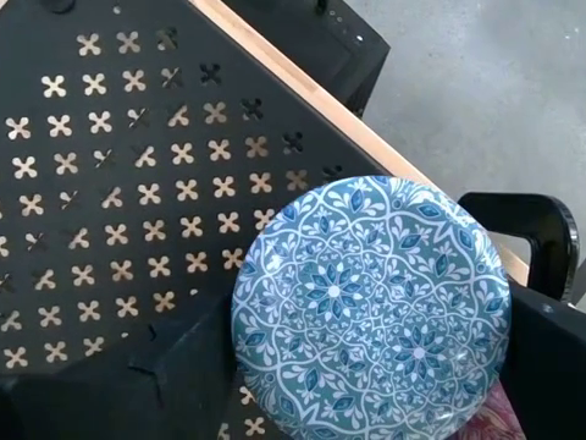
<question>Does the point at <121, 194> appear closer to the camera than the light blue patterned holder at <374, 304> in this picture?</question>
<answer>No</answer>
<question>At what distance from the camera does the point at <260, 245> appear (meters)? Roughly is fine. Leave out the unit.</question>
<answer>0.09</answer>
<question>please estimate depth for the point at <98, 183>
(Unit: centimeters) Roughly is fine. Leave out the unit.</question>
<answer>13</answer>
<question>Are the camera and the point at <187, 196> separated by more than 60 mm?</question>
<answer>Yes</answer>
